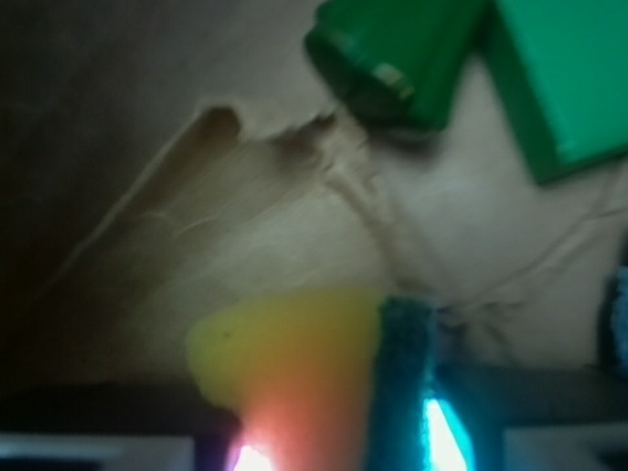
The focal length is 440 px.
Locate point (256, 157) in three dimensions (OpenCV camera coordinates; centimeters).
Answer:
(-1.0, -1.3, 7.5)

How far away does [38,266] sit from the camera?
0.075 m

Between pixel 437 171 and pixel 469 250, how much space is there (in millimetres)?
15

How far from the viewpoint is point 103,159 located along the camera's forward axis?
0.076 metres

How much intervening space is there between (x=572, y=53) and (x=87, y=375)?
0.312ft

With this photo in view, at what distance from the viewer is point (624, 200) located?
2.80 inches

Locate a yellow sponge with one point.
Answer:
(306, 355)

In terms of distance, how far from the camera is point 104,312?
7.6cm

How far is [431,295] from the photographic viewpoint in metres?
0.072

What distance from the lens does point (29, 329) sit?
76 millimetres

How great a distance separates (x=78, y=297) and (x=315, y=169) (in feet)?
0.155

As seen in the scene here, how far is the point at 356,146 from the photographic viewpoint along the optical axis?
7.1 centimetres

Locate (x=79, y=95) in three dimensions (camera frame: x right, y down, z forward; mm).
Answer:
(-39, -23, 72)

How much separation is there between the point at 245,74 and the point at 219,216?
0.026 meters

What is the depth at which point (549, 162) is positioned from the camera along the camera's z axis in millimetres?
65
